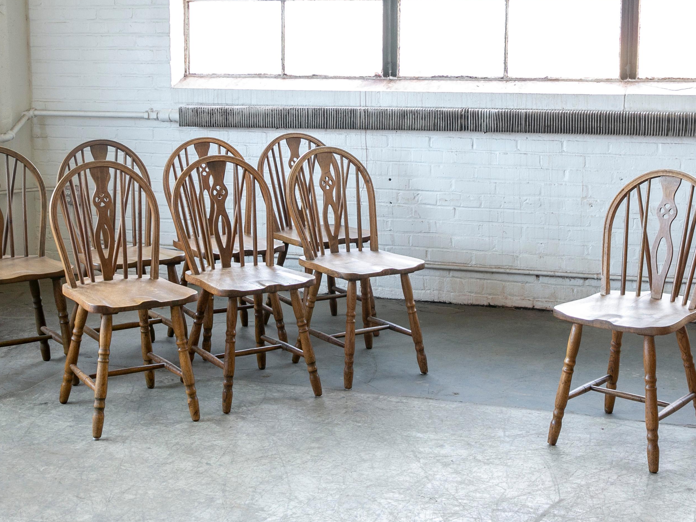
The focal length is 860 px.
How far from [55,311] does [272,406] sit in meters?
1.72

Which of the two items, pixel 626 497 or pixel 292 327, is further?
pixel 292 327

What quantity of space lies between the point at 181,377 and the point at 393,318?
58.4 inches

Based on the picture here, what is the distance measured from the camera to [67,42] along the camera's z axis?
4759 mm

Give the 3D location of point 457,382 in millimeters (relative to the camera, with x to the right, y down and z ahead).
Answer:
(418, 467, 3302)

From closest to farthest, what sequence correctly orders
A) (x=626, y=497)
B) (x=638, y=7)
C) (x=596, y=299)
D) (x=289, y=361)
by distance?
(x=626, y=497) < (x=596, y=299) < (x=289, y=361) < (x=638, y=7)

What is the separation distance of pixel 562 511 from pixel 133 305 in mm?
1451

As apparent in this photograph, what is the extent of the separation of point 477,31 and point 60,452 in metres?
2.95

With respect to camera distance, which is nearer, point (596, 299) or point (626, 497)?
point (626, 497)

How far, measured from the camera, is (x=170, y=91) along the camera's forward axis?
4666mm

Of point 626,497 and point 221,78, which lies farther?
point 221,78

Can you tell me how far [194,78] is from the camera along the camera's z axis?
4.79 meters

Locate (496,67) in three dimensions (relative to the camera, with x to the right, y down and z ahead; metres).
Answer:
(0.76, -0.99, 4.43)

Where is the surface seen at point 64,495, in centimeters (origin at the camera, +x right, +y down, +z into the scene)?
(-80, 66, 240)

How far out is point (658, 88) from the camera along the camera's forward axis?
416cm

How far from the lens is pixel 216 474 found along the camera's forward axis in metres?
2.54

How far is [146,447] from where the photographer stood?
2.71 m

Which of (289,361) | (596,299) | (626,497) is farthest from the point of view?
(289,361)

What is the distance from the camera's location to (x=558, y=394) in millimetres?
2723

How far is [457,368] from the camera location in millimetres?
3474

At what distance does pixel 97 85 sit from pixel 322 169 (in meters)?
1.79

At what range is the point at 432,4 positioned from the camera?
4481 millimetres

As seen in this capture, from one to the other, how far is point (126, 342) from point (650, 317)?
7.29ft
